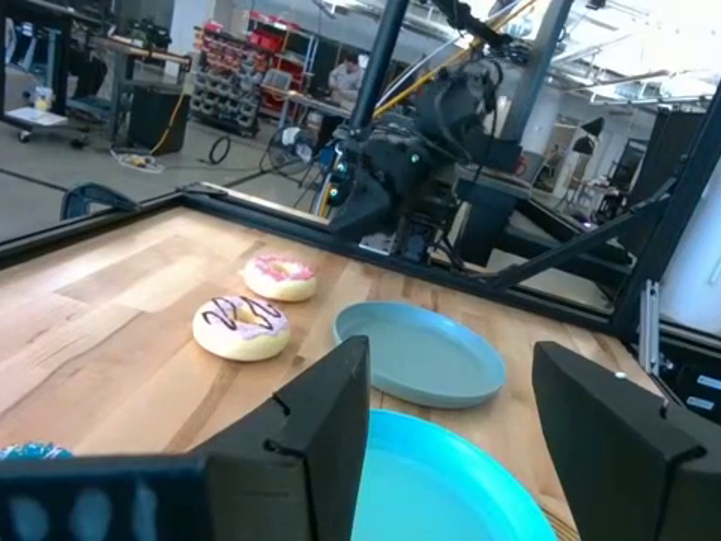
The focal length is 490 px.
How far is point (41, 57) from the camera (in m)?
3.491
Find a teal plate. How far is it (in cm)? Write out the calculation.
Pixel: (437, 367)
Endpoints: (334, 327), (503, 384)
Size in pixels = sqrt((503 - 334)**2 + (384 - 327)**2) = 178 px
Actual size ~ 18.2 cm
Depth = focal length * actual size / size in pixels = 490 * 18.2 / 178 = 50.1 cm
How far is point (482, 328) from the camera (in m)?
0.647
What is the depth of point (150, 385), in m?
0.348
